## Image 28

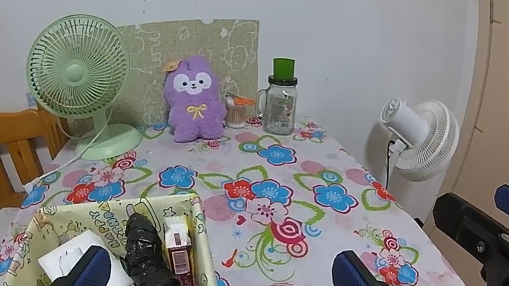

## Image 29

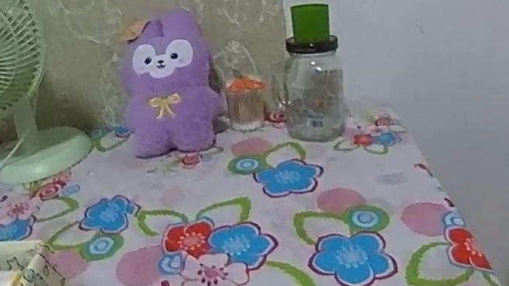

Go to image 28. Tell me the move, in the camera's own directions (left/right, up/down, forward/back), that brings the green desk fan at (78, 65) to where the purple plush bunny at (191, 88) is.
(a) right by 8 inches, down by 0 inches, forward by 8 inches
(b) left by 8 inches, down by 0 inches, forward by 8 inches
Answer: (a)
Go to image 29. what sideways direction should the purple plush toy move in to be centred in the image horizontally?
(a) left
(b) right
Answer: (b)
